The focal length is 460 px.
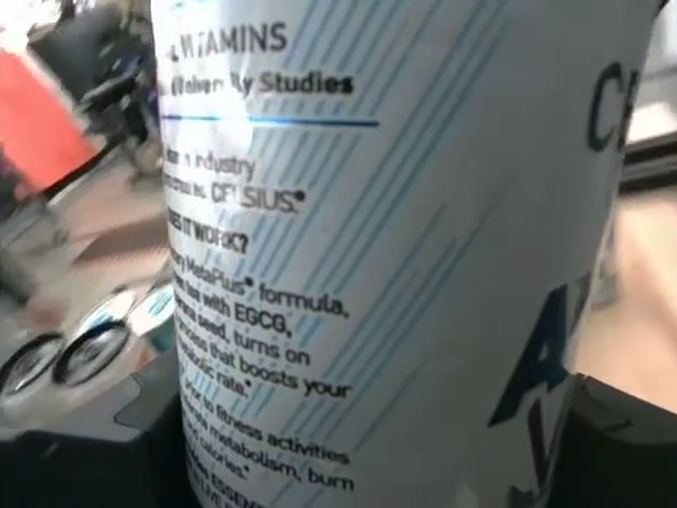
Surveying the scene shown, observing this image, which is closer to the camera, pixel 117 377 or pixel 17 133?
pixel 117 377

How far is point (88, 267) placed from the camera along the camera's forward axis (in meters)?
3.292

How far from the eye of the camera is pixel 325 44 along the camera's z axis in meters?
0.042

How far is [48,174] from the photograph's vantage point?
14.350ft

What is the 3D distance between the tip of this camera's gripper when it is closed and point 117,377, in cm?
19.5

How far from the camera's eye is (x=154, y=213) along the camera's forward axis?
3622 mm

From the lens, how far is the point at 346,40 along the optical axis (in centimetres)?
4.2

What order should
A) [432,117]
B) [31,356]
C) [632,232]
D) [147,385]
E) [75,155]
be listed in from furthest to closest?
[75,155] → [632,232] → [31,356] → [147,385] → [432,117]

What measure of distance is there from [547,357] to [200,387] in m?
0.043

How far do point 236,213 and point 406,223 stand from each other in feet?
0.060

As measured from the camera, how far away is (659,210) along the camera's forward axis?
18.55 inches

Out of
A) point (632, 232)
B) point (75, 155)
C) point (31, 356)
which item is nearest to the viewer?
point (31, 356)

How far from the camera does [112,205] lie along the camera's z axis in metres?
4.283

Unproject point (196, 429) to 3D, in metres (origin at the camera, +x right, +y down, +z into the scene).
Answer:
(-0.020, 0.025, 0.062)

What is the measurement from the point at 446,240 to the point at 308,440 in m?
0.028

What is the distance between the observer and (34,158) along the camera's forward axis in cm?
428.0

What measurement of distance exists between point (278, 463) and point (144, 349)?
25.5 centimetres

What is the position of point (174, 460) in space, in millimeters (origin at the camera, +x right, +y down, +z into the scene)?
(-23, 29, 63)

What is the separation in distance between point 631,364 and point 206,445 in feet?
1.254

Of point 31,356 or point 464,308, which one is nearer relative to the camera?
point 464,308

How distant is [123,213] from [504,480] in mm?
4382

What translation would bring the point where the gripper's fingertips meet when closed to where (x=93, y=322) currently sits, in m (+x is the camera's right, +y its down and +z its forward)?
(-0.191, 0.033, 0.229)

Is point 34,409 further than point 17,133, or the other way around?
point 17,133

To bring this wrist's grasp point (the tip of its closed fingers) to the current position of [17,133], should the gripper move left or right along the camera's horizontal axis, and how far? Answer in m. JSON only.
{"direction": "left", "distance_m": 3.126}

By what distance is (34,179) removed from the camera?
14.076 ft

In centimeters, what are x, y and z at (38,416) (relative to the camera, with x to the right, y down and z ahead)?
(-17.9, 9.8, 25.7)

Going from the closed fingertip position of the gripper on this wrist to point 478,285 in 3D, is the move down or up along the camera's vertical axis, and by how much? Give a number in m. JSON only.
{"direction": "up", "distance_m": 0.017}
